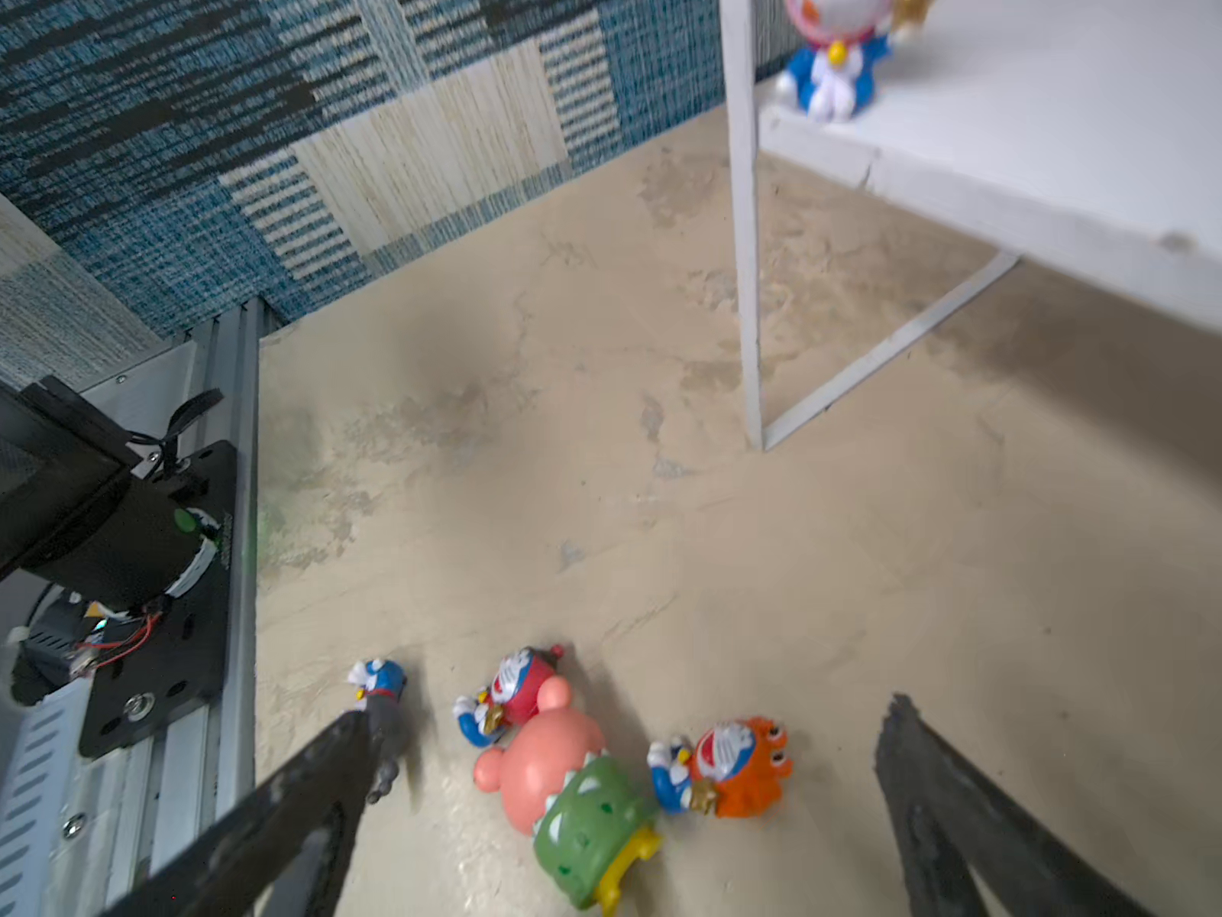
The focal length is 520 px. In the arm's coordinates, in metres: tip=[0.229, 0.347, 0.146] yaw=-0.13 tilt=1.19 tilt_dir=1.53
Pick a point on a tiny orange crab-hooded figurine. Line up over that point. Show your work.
Tiny orange crab-hooded figurine: at (724, 775)
Where the gripper would land: (699, 839)
Error right in the image: about 0.012 m
Error up in the image: about 0.014 m
Image right, in the arm's axes = (cos(yaw), sin(yaw)) = (cos(-0.13), sin(-0.13)) = (0.992, -0.130)
Image up, in the arm's axes = (-sin(yaw), cos(yaw)) = (0.130, 0.992)
Move = error right * image right + error up * image up = 0.012 * (0.992, -0.130) + 0.014 * (0.130, 0.992) = (0.014, 0.012) m
Goal = tip + move = (0.229, 0.347) + (0.014, 0.012) = (0.243, 0.359) m
Distance to move = sqrt(0.014^2 + 0.012^2) = 0.018 m
Lined up before moving (within 0.02 m)? 0.018 < 0.02, so yes
